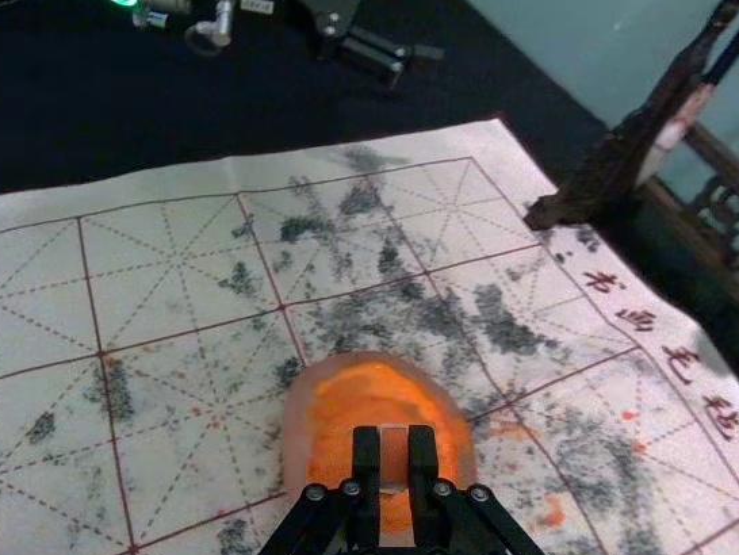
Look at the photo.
The z-distance from the camera to the spot at pixel (686, 443) is 29.2 cm.
From the lens, the spot at pixel (257, 108) is about 42.6 cm away.
Of the spot at pixel (92, 385) and the spot at pixel (642, 381), the one farther from the camera is the spot at pixel (642, 381).
The picture puts the spot at pixel (229, 525) at a depth of 23.5 cm.
As the crow flies, the spot at pixel (257, 108) to the spot at pixel (642, 381) is 33.7 cm.
Weighing the spot at pixel (732, 291) against the spot at pixel (11, 444) for camera distance, the nearer is the spot at pixel (11, 444).
